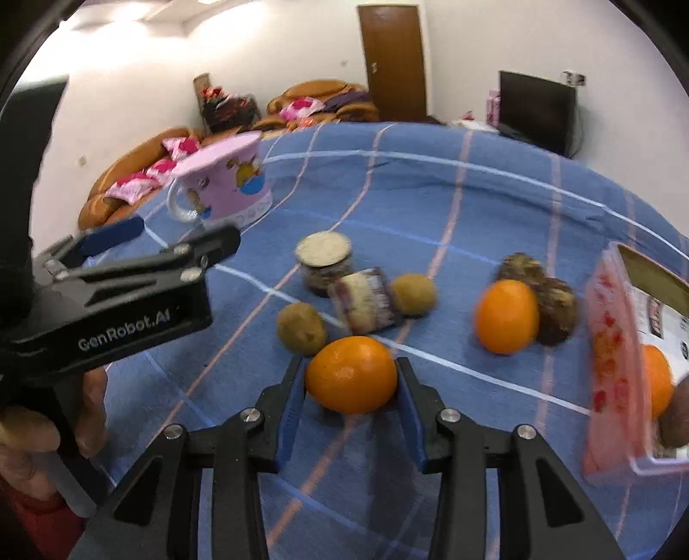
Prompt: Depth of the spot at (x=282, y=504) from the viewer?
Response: I'd say 90 mm.

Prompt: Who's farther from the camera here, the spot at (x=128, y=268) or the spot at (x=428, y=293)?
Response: My answer is the spot at (x=428, y=293).

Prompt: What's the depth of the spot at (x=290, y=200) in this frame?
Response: The depth is 268 mm.

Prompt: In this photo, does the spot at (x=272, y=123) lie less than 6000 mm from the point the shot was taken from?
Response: Yep

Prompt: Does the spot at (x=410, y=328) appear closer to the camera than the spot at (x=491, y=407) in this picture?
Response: Nope

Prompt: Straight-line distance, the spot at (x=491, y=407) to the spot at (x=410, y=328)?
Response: 64 mm

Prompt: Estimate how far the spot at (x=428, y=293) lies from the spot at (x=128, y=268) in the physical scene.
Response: Just about 144 mm.

